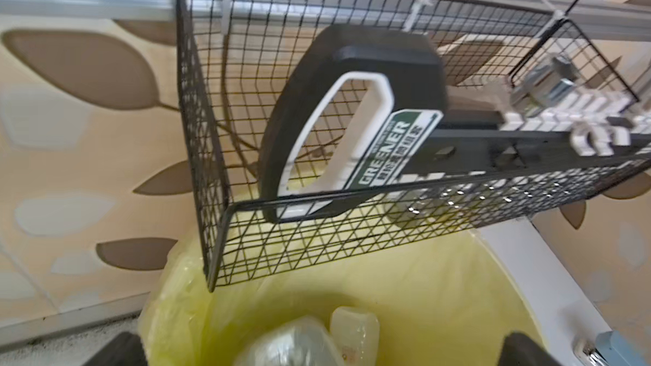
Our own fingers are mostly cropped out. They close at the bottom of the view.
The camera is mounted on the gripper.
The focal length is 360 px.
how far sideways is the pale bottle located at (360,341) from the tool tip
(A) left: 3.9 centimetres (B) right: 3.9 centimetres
B
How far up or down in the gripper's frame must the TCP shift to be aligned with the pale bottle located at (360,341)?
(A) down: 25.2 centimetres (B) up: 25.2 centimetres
A
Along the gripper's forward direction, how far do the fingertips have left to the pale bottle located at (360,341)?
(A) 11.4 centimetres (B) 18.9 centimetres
B
